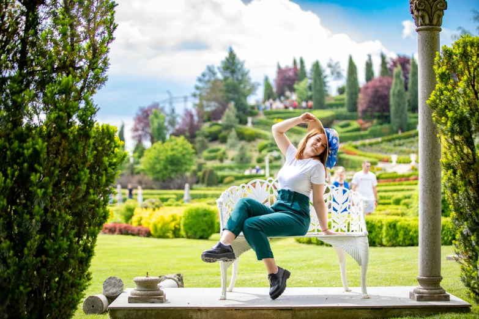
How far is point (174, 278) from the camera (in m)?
5.297
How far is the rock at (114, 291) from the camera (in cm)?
460.9
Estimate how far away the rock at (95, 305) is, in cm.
449.2
